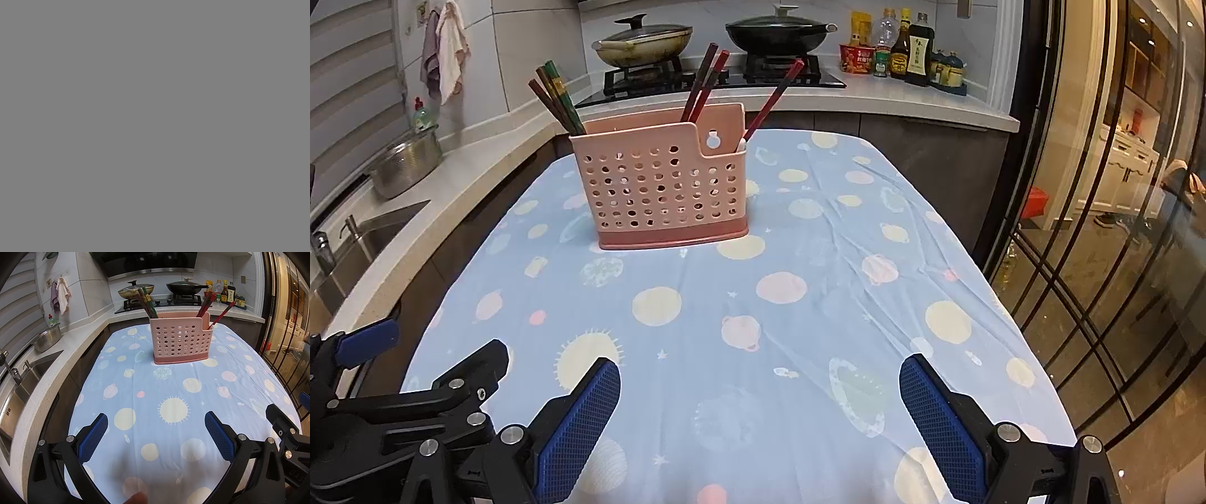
Tell me how far into the scene the blue planet-print tablecloth at (174, 388) sits, measured from the camera.
=> Seen from the camera, the blue planet-print tablecloth at (174, 388) lies at a depth of 29.4 centimetres.
At what distance from the camera does the point at (191, 472) appear?
=> The point at (191, 472) appears at a camera distance of 15.1 centimetres.
What is the depth value of the pink perforated utensil holder at (181, 340)?
=> The pink perforated utensil holder at (181, 340) lies at roughly 31.2 centimetres from the camera.
